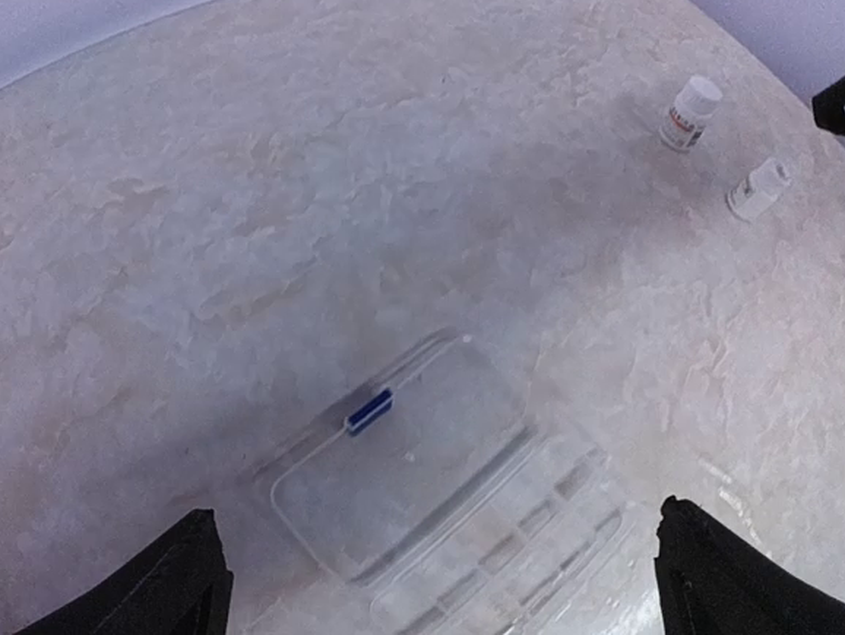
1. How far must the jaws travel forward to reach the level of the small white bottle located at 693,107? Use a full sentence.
Only counting the approach direction, the small white bottle located at 693,107 is forward of the fingertip plane by 12.0 inches.
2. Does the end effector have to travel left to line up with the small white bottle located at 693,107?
nope
